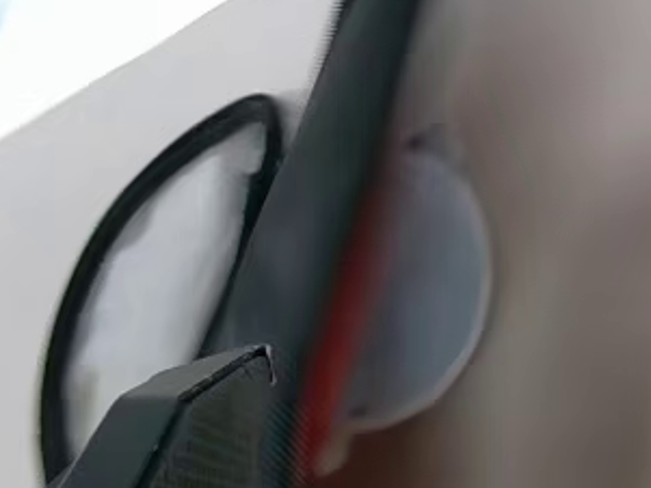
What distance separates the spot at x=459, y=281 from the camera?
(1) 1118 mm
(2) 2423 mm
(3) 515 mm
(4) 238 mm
(4) 238 mm
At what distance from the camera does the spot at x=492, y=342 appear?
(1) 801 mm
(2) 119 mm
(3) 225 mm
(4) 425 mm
(3) 225 mm
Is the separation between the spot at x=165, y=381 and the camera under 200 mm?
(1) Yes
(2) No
(1) Yes
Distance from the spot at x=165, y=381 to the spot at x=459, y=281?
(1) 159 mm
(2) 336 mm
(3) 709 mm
(1) 159 mm
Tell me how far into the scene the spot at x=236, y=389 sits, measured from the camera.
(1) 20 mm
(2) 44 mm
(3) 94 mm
(3) 94 mm
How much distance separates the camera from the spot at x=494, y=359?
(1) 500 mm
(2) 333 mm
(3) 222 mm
(3) 222 mm
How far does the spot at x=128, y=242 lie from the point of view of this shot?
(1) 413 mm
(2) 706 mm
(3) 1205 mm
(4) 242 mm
(1) 413 mm
